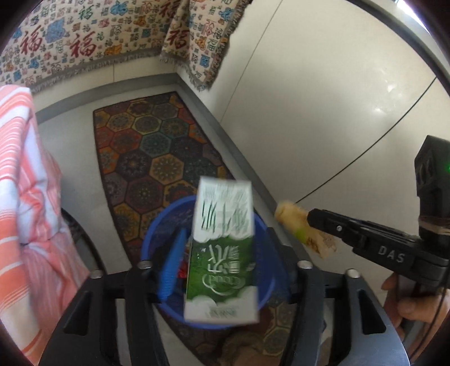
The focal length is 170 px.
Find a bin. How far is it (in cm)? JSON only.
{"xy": [264, 293], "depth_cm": 28.0}
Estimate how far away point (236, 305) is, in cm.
8.5
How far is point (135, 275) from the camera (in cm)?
6.6
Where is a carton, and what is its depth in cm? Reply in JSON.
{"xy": [222, 253], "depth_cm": 10.0}
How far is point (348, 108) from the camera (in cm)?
28.8
